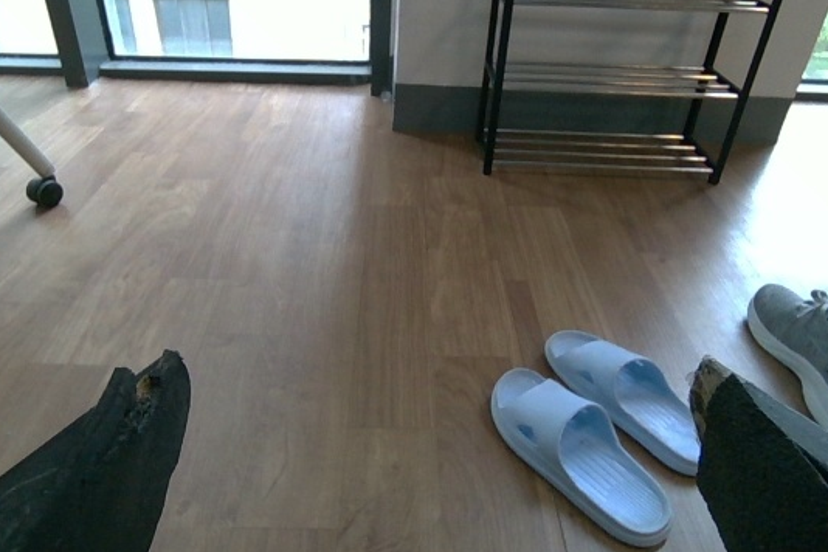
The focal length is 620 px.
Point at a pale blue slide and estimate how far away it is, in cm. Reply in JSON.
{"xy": [560, 433], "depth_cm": 65.4}
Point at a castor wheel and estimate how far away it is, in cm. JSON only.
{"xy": [44, 193], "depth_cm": 114.7}
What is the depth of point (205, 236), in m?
1.071
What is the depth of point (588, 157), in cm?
134.1
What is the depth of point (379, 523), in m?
0.618
